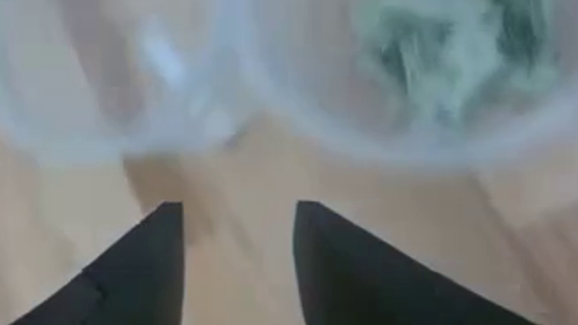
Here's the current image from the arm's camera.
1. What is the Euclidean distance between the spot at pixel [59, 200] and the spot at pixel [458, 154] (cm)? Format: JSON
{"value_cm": 22.0}
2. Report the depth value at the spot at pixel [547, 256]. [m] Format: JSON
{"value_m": 0.220}
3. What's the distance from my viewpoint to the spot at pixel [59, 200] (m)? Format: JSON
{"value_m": 0.294}
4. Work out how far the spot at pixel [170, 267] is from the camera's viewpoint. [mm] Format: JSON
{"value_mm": 81}
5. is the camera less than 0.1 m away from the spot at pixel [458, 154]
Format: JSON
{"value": false}
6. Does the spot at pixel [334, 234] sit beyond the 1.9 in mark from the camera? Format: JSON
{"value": true}
